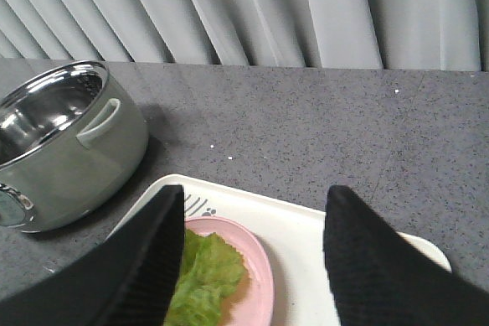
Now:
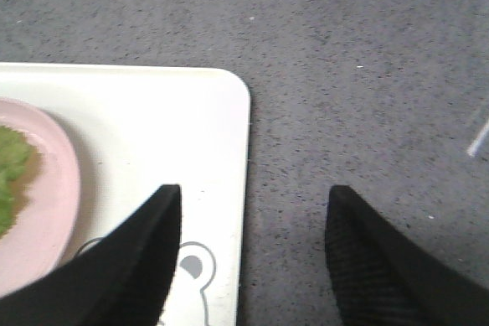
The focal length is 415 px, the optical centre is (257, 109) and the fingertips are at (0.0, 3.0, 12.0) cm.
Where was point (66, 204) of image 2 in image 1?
[258, 325]
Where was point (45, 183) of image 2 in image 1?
[247, 307]
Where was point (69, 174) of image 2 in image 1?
[265, 304]
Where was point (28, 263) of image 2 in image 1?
out of view
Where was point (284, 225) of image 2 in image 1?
out of view
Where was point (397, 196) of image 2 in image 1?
out of view
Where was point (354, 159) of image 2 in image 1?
out of view
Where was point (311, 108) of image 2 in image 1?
out of view
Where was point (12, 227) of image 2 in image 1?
out of view
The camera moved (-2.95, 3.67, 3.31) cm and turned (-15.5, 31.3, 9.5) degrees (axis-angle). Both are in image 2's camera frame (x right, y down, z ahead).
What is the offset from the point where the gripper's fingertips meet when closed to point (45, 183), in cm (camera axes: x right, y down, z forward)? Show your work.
Match in image 1: (247, 307)
Lens distortion: small
Corrected for the turn = (247, 307) rotated by (15.5, -31.3, -9.5) degrees = (33, 218)
Disparity in y = 218 - 183 = 35 px
Pixels from centre = 218 - 109 = 109 px
Depth = (focal length * move down - pixels from centre * move ahead) / disparity = (415 * 3.67 - 109 * 3.31) / 35 = (1523.05 - 360.79) / 35 = 1162.26 / 35 = 33.2 cm
Right of the camera = (x - centre x) * depth / focal length = (45 - 257) * 33.2 / 415 = -17.0 cm
Down from the camera = (y - centre y) * depth / focal length = (183 - 109) * 33.2 / 415 = 5.9 cm
Offset = (right, down, depth) - fingertips = (-17.0, 5.9, 33.2) - (0.0, 3.0, 12.0) = (-17.0, 2.9, 21.2) cm
Between the fingers? no
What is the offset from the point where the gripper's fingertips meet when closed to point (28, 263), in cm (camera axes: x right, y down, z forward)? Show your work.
Match in image 1: out of view, so can't triangulate
Depth by eye ~ 29.5 cm
Right of the camera = (x - centre x) * depth / focal length = (28 - 257) * 29.5 / 415 = -16.3 cm
Down from the camera = (y - centre y) * depth / focal length = (263 - 109) * 29.5 / 415 = 10.9 cm
Offset = (right, down, depth) - fingertips = (-16.3, 10.9, 29.5) - (0.0, 3.0, 12.0) = (-16.3, 7.9, 17.5) cm
Between the fingers? no
